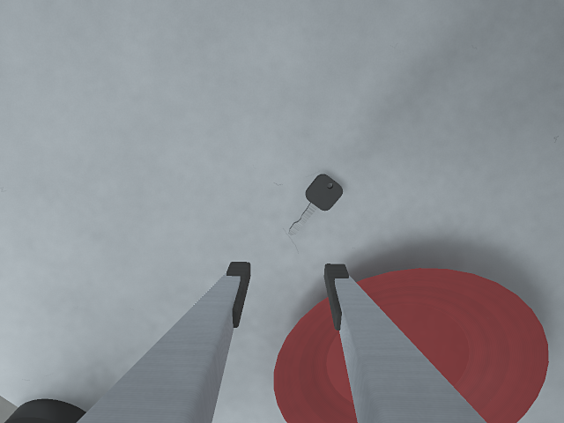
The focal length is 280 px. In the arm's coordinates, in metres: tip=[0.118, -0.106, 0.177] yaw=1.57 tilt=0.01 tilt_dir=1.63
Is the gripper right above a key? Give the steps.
Key: at (318, 199)
Spot straight below the gripper: (287, 208)
Offset right in the picture ≈ 0.022 m
Offset up in the picture ≈ 0.008 m
Picture right, in the arm's axes = (cos(yaw), sin(yaw)) = (cos(1.57), sin(1.57)) = (0.001, 1.000)
Picture up, in the arm's axes = (-sin(yaw), cos(yaw)) = (-1.000, 0.001)
Move = offset right * picture right + offset up * picture up = 0.022 * (0.001, 1.000) + 0.008 * (-1.000, 0.001) = (-0.008, 0.022) m
Target = tip + move = (0.118, -0.106) + (-0.008, 0.022) = (0.110, -0.084) m
Distance to move = sqrt((-0.008)^2 + 0.022^2) = 0.023 m
Lined up (within 0.02 m)? 0.023 >= 0.02, so no
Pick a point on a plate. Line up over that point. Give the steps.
Plate: at (447, 330)
Spot straight below the gripper: (287, 208)
Offset right in the picture ≈ 0.131 m
Offset up in the picture ≈ -0.102 m
Picture right, in the arm's axes = (cos(yaw), sin(yaw)) = (cos(1.57), sin(1.57)) = (0.001, 1.000)
Picture up, in the arm's axes = (-sin(yaw), cos(yaw)) = (-1.000, 0.001)
Move = offset right * picture right + offset up * picture up = 0.131 * (0.001, 1.000) + (-0.102) * (-1.000, 0.001) = (0.102, 0.131) m
Target = tip + move = (0.118, -0.106) + (0.102, 0.131) = (0.220, 0.025) m
Distance to move = sqrt(0.102^2 + 0.131^2) = 0.166 m
Lined up before moving (within 0.02 m)? 0.166 >= 0.02, so no
